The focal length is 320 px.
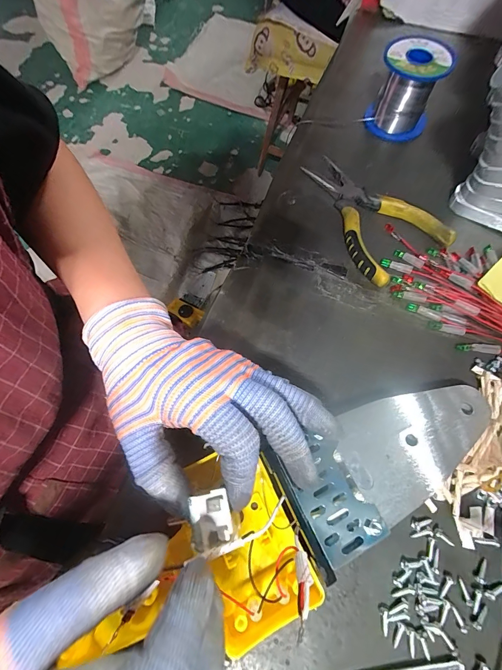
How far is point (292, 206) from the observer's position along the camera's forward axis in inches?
12.52

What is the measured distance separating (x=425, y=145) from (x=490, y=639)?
0.43m

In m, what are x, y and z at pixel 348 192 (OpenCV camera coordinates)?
(0.094, -0.138, 0.310)

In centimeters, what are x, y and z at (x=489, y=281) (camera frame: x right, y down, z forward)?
(20.2, -4.5, 27.1)

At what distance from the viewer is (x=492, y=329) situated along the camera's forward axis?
0.26 meters

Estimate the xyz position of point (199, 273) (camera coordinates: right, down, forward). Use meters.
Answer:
(-0.193, -0.228, 1.200)

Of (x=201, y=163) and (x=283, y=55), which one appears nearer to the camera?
(x=283, y=55)

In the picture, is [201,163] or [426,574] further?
[201,163]

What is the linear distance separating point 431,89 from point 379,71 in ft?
0.40

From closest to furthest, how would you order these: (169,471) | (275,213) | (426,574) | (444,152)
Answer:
(169,471) < (426,574) < (275,213) < (444,152)

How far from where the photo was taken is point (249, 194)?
132.1 cm

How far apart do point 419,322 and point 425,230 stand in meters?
0.10

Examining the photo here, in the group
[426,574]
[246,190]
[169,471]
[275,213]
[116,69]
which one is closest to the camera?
[169,471]

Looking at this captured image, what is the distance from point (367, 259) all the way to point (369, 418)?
5.29 inches

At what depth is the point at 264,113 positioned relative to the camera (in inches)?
61.22

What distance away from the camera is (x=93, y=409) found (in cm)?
27.9

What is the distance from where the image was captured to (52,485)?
0.865 feet

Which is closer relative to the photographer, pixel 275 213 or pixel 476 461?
pixel 476 461

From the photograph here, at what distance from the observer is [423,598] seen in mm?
198

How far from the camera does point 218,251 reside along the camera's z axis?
122.2 cm

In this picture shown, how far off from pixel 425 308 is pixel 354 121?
0.745 feet

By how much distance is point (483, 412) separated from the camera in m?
0.23

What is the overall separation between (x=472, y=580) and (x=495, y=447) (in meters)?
0.09
